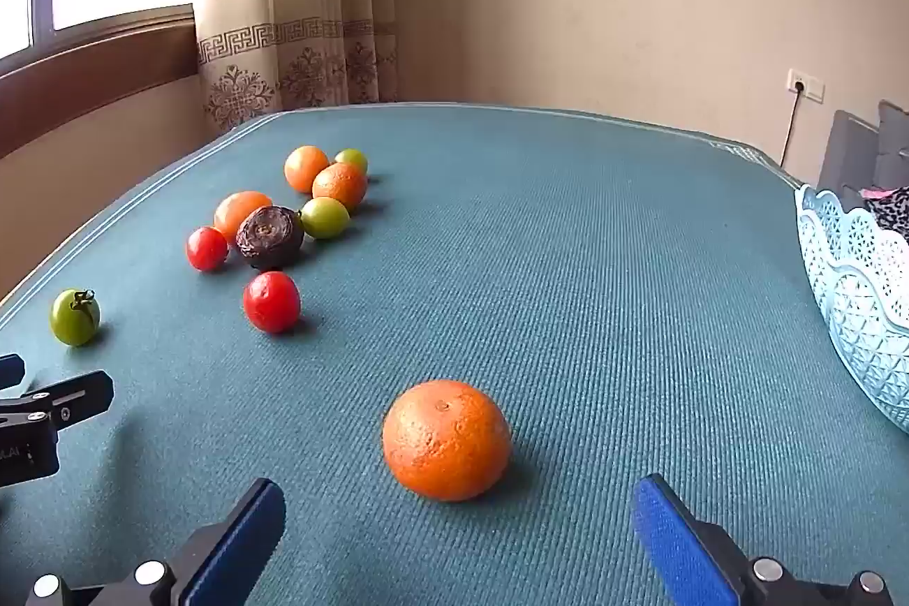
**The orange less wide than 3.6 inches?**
Yes

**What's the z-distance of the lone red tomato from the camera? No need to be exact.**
Depth: 7 inches.

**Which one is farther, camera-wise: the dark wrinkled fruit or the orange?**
The dark wrinkled fruit is deeper.

